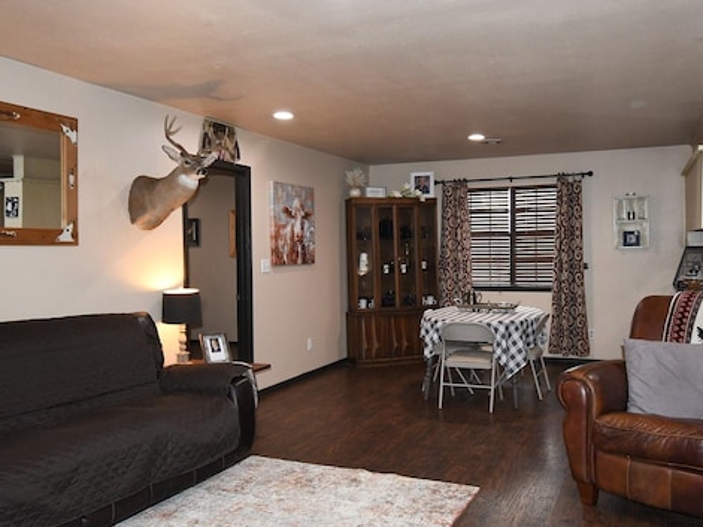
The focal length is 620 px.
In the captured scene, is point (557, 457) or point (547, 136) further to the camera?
point (547, 136)

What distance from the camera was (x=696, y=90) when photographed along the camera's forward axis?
4166 mm

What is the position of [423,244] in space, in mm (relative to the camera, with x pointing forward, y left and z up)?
(7534, -879, 237)

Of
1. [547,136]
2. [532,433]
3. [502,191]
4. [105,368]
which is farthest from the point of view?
[502,191]

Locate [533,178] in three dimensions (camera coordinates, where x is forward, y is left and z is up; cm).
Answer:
(718, -215, 100)

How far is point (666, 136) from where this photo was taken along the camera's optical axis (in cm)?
595

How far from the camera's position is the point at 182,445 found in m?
3.36

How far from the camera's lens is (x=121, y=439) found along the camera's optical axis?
307cm

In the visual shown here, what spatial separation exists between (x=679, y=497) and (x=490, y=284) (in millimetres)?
4837

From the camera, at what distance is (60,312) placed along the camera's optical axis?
13.0 feet

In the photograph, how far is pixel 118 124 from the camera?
438 cm

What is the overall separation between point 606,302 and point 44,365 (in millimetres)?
5708

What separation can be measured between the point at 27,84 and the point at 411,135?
3.27 metres

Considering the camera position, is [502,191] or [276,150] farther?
[502,191]

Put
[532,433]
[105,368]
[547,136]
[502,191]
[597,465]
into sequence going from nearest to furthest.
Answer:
[597,465] < [105,368] < [532,433] < [547,136] < [502,191]

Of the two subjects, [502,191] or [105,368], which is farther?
[502,191]

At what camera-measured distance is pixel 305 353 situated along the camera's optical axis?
6.62m

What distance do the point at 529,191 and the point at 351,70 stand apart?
405 centimetres

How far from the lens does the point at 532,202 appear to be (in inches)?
285

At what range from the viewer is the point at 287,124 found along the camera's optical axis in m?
5.43

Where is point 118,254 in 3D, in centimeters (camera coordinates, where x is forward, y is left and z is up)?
(437, 159, 6)

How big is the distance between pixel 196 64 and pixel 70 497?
239 centimetres

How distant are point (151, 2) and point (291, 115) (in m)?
2.29
